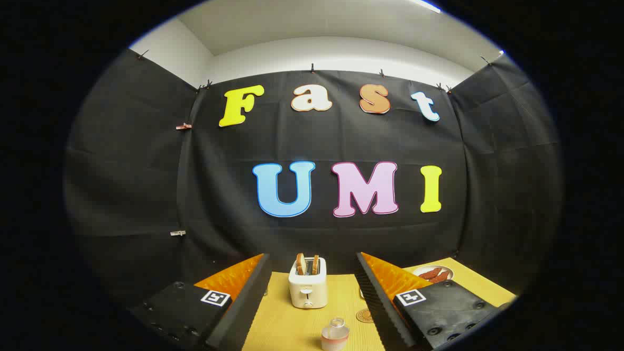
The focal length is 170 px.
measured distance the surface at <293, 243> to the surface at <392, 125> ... 94.6 cm
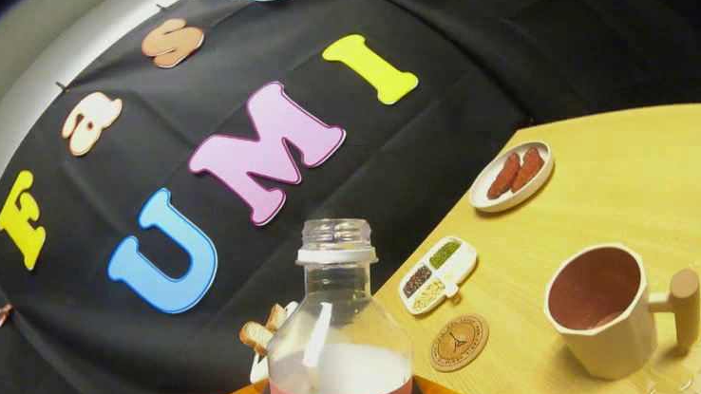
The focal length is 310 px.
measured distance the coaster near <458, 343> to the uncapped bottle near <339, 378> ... 32.6 cm
